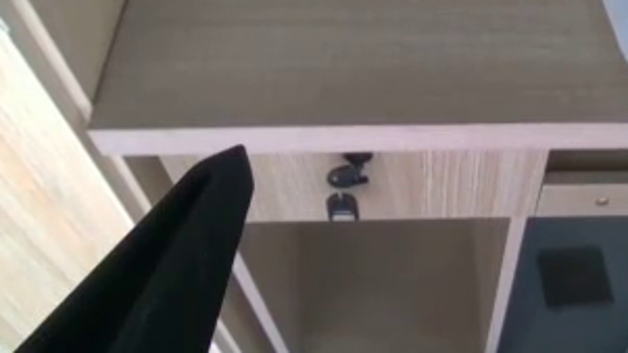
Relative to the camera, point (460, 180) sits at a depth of 0.550 meters.
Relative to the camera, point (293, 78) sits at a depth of 0.514 meters.
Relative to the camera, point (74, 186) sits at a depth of 0.563 meters.
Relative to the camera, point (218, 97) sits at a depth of 0.510 meters.
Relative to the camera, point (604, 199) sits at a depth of 0.563 meters.
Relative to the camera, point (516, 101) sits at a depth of 0.478 meters.
